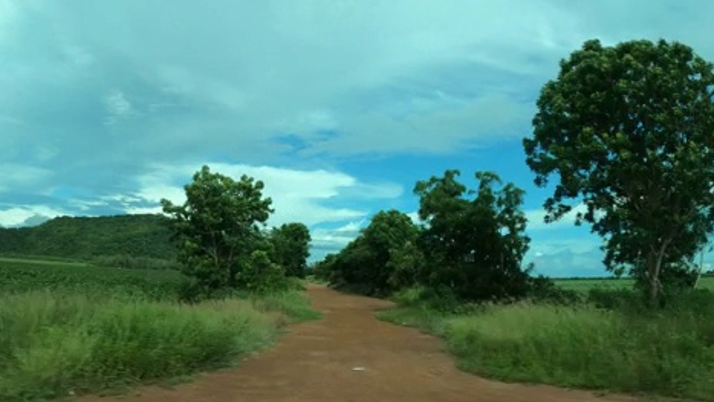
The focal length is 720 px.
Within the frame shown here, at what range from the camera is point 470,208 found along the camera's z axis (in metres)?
31.4

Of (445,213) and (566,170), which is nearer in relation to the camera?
(566,170)

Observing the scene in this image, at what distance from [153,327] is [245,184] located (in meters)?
15.7

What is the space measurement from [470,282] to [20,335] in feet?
68.8

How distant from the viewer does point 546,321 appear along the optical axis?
16404mm

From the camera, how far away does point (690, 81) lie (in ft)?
73.5

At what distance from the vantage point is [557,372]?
13394 mm

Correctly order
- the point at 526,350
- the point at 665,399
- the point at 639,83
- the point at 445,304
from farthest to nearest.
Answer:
the point at 445,304 > the point at 639,83 > the point at 526,350 > the point at 665,399

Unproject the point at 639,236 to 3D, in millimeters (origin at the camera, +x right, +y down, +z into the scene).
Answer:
(9116, 1135, 22695)

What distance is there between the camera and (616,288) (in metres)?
29.5

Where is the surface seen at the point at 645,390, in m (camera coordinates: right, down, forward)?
(4.83, 3.17, 11.73)

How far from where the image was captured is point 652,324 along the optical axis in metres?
14.9

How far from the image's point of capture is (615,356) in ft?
42.3

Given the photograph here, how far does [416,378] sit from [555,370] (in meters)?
2.68

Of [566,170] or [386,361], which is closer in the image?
[386,361]

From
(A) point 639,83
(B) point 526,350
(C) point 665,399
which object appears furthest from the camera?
(A) point 639,83

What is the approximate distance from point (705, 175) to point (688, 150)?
3.59ft

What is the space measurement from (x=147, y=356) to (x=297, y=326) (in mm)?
13131

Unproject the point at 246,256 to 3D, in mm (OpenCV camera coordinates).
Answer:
(-4312, 2172, 28725)

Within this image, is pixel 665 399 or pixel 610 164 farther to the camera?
pixel 610 164

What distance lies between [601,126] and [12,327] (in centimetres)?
1787

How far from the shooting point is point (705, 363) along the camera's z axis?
12.7 m

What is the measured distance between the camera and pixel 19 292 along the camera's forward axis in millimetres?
18827
